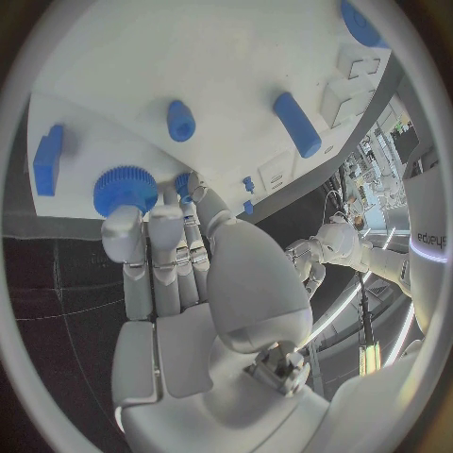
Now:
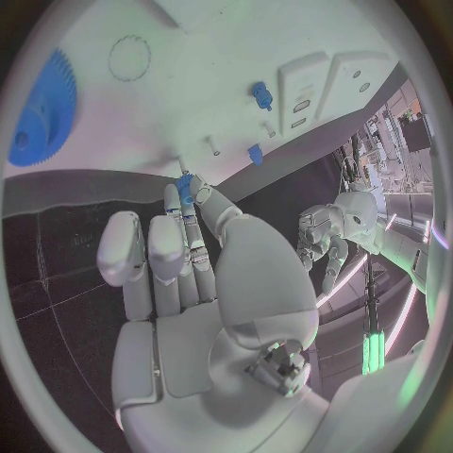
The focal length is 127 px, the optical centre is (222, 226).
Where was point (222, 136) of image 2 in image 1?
[224, 202]
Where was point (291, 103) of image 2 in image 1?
[268, 180]
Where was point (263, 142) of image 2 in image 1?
[253, 198]
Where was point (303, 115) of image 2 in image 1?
[279, 181]
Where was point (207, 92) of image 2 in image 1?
[217, 188]
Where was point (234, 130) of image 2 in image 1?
[232, 198]
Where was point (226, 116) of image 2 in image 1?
[227, 194]
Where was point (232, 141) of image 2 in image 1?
[231, 203]
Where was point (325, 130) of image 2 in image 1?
[304, 178]
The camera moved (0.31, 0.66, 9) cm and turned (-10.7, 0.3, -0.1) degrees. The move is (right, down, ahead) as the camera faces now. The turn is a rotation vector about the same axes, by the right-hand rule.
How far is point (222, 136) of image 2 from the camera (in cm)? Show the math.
Same point in image 1: (224, 202)
Lens distortion: too large to triangulate
Depth by eye ~ 13.8 cm
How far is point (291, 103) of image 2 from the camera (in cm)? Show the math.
Same point in image 1: (268, 180)
Lens distortion: too large to triangulate
Depth by eye ~ 10.2 cm
